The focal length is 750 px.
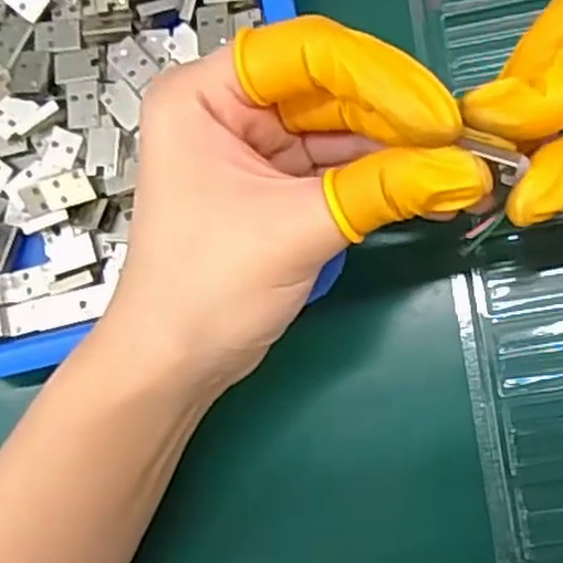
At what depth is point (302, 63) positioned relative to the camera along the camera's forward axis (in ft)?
0.61

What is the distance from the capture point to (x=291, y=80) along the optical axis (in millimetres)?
189

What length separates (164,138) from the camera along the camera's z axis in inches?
8.04

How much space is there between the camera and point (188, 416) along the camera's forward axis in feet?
0.77

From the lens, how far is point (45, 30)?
0.30m

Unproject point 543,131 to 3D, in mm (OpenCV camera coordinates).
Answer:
(63, -36, 172)

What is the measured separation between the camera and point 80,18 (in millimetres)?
302

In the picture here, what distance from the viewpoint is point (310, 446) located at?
29.0 cm

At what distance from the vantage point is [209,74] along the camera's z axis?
0.20 metres

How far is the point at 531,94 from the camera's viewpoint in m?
0.17
